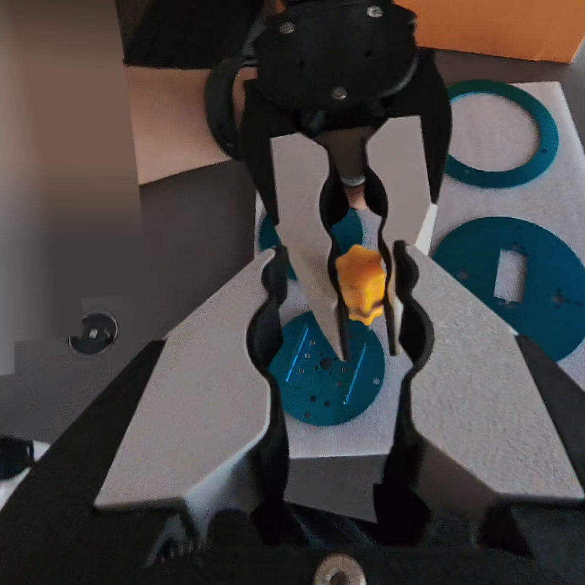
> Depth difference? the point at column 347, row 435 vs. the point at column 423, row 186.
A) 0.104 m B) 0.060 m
A) 0.104 m
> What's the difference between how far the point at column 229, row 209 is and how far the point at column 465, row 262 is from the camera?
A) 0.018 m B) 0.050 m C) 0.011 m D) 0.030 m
B) 0.050 m
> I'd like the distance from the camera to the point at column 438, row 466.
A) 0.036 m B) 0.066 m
B) 0.066 m
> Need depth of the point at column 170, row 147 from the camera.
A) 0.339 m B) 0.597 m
A) 0.339 m
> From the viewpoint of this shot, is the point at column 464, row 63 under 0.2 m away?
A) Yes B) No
B) No
